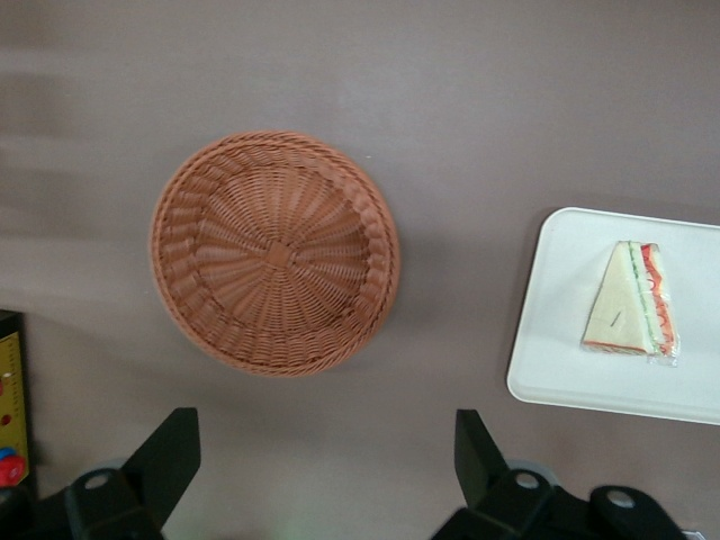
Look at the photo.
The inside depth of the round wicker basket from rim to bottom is 4.6 cm.
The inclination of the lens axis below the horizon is 76°.
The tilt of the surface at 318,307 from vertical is 88°.
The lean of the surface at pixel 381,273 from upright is 31°.
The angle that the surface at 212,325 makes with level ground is 56°.
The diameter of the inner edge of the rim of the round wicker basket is 27.3 cm.
